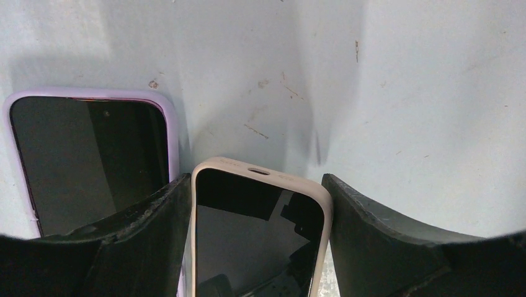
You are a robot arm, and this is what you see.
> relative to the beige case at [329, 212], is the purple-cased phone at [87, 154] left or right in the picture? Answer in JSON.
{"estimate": "left"}
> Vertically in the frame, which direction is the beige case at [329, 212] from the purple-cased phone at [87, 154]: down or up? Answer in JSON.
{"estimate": "down"}
